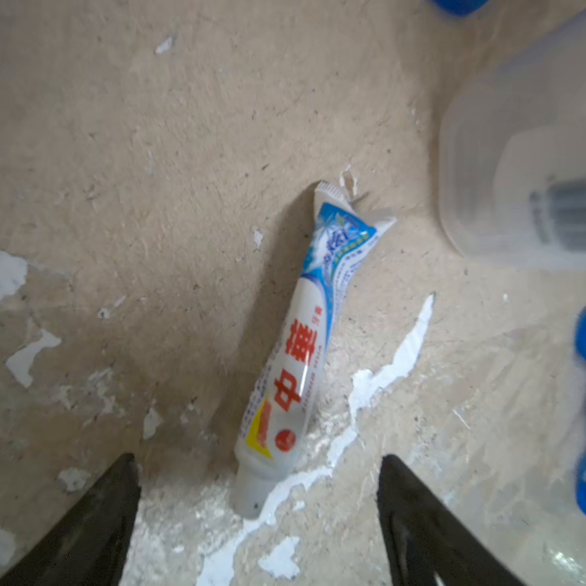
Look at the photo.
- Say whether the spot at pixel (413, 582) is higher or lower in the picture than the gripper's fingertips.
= Lower.
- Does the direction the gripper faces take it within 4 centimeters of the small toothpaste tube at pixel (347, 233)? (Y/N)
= N.
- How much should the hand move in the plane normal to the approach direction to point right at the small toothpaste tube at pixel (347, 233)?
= Right by 2.7 centimeters, then up by 5.7 centimeters.
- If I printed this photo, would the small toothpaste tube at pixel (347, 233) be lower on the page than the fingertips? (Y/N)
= N.
